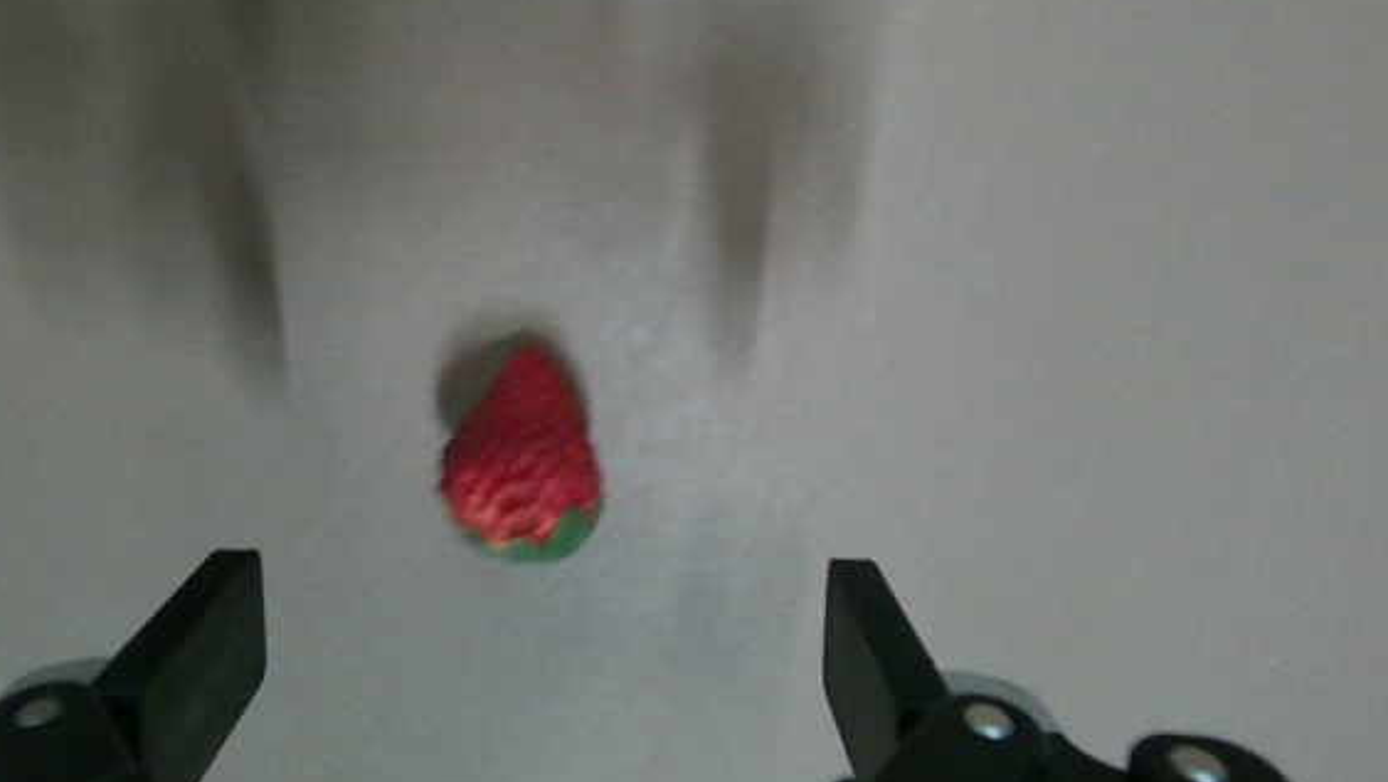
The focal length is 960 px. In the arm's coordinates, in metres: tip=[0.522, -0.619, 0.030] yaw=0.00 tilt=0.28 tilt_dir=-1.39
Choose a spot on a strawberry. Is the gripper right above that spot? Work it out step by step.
Strawberry: at (518, 469)
Where the gripper would land: (546, 568)
Error right in the image ~ -0.004 m
Error up in the image ~ 0.020 m
Image right, in the arm's axes = (cos(yaw), sin(yaw)) = (cos(0.00), sin(0.00)) = (1.000, 0.000)
Image up, in the arm's axes = (-sin(yaw), cos(yaw)) = (0.000, 1.000)
Move = error right * image right + error up * image up = -0.004 * (1.000, 0.000) + 0.020 * (0.000, 1.000) = (-0.004, 0.020) m
Target = tip + move = (0.522, -0.619) + (-0.004, 0.020) = (0.518, -0.599) m
Length of the move = sqrt((-0.004)**2 + 0.020**2) = 0.02040 m
Lined up (within 0.02 m)? 0.02040 >= 0.02, so no
